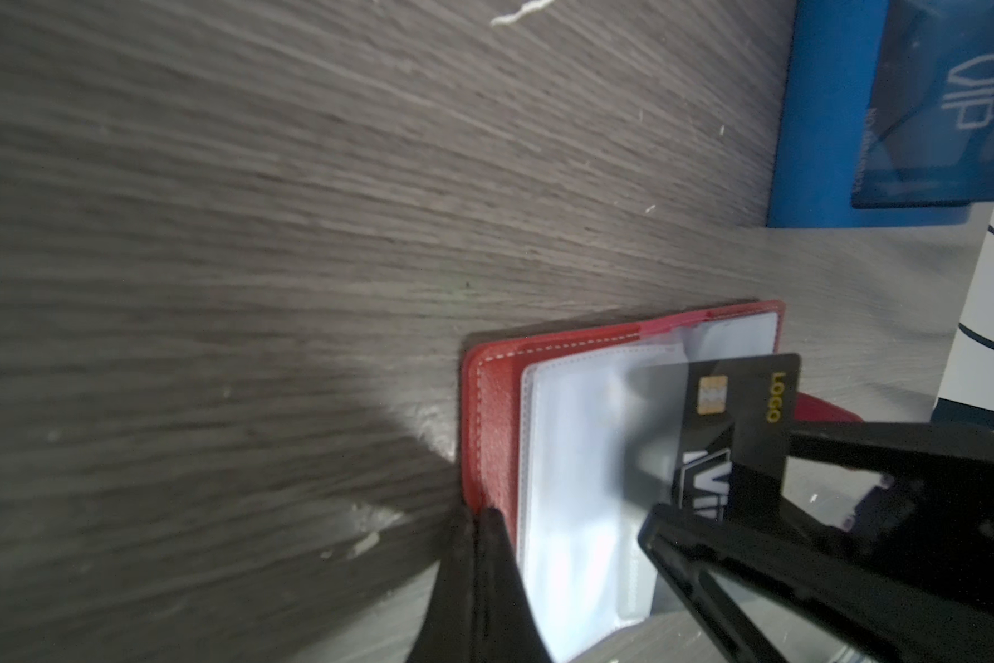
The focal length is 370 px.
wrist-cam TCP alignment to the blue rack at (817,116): Right 0.126 metres; up 0.090 metres
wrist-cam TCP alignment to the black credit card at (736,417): Right 0.082 metres; up 0.013 metres
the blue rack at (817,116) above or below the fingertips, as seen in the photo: Above
